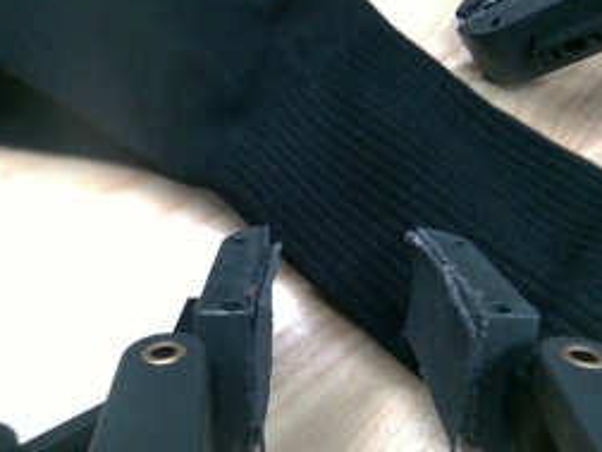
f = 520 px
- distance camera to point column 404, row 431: 107 millimeters.
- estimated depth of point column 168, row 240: 124 millimeters.
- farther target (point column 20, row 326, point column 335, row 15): Point column 335, row 15.
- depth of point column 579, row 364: 66 millimeters.
